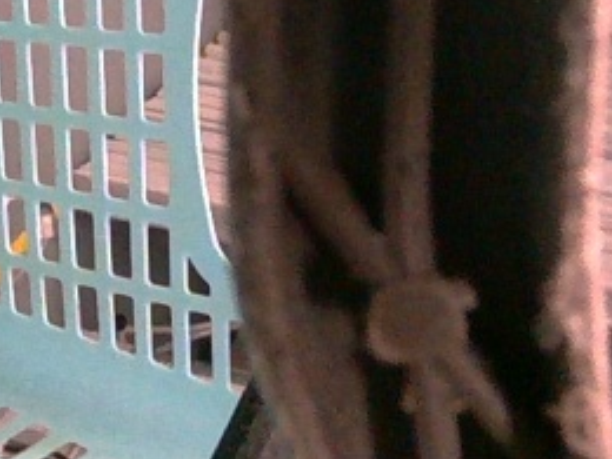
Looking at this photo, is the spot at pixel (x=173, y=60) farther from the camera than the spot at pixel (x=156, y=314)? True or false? false
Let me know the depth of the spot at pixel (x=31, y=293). Somewhere near 33.4 centimetres.
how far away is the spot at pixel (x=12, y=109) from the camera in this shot Its depth is about 31.7 centimetres.
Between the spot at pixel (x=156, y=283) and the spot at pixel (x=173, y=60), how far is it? Straight line: 7.8 centimetres.
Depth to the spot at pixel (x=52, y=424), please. It's 31.7 centimetres away.
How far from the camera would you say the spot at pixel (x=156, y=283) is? 30.8 centimetres or so.
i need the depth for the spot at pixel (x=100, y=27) Maybe 28.4 centimetres.
